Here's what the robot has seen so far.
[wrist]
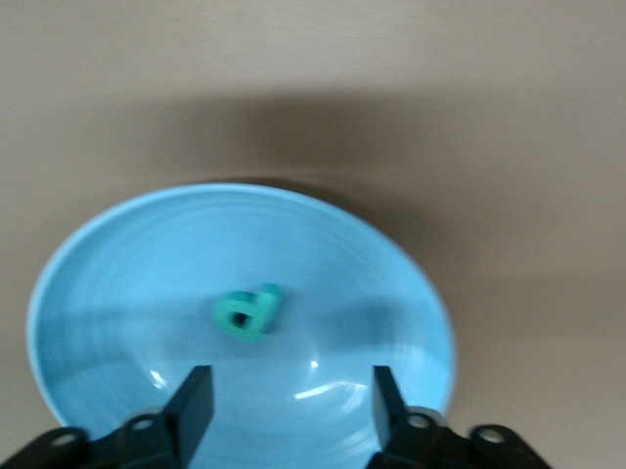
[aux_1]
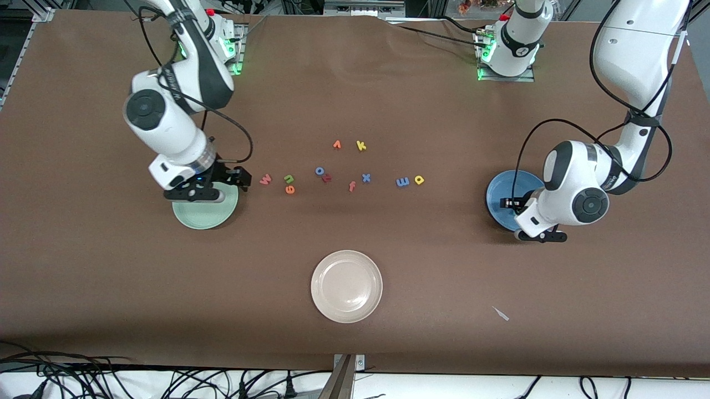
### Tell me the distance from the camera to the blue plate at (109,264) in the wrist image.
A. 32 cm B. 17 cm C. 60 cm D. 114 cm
B

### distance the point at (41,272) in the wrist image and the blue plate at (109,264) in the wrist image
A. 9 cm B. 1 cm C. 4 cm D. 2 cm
C

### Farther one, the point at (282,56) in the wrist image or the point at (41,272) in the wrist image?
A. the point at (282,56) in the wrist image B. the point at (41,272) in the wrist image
B

